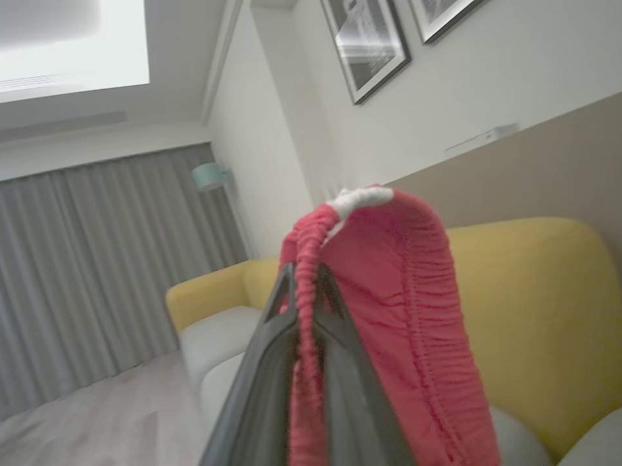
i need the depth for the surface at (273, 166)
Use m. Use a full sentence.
The distance between the lens and the surface at (273, 166) is 2.25 m.
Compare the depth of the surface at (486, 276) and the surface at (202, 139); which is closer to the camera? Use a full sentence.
Of the surface at (486, 276) and the surface at (202, 139), the shallower in depth is the surface at (486, 276).
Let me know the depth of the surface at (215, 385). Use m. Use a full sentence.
The camera is separated from the surface at (215, 385) by 1.17 m.
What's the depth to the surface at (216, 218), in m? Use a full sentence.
The surface at (216, 218) is at a depth of 3.58 m.
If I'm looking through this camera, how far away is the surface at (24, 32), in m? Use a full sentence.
The depth of the surface at (24, 32) is 1.91 m.
